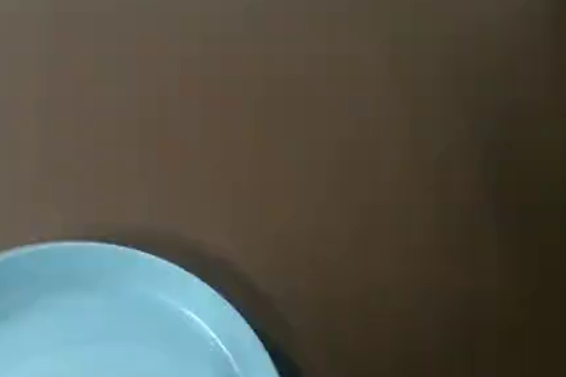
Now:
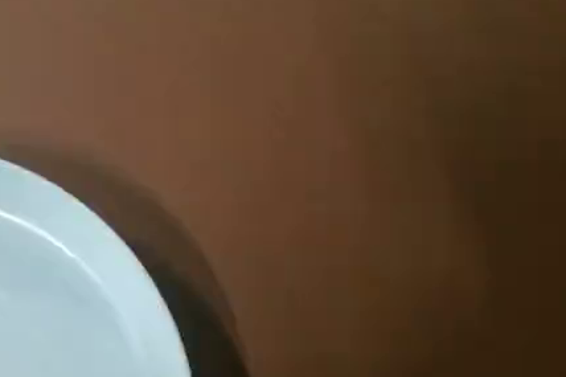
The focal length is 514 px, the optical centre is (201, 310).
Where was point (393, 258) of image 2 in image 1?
[428, 338]
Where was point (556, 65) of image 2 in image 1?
[555, 195]
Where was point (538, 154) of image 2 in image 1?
[539, 263]
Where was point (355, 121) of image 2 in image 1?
[404, 231]
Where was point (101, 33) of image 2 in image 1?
[219, 154]
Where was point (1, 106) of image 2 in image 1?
[146, 207]
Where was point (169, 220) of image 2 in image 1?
[267, 300]
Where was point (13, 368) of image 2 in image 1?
out of view
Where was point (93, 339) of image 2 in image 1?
out of view
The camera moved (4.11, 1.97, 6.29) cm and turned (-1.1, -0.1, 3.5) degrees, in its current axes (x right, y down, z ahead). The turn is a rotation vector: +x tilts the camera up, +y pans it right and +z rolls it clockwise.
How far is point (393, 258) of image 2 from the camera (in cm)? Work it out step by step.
Match in image 1: (428, 338)
Lens distortion: small
Without the rotation = (428, 338) rotated by (1.1, 0.1, -3.5) degrees = (430, 314)
Disparity in y = 314 - 258 = 56 px
Pixels from centre = 314 - 310 = 4 px
Depth = (focal length * move down - pixels from centre * move ahead) / disparity = (514 * 1.97 - 4 * 6.29) / 56 = (1012.58 - 25.16) / 56 = 987.42 / 56 = 17.6 cm
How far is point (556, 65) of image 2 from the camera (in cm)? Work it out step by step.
Match in image 1: (555, 195)
Lens distortion: small
Without the rotation = (555, 195) rotated by (1.1, 0.1, -3.5) degrees = (550, 163)
Disparity in y = 163 - 65 = 98 px
Pixels from centre = 163 - 310 = -147 px
Depth = (focal length * move down - pixels from centre * move ahead) / disparity = (514 * 1.97 - (-147) * 6.29) / 98 = (1012.58 - (-924.63)) / 98 = 1937.21 / 98 = 19.8 cm
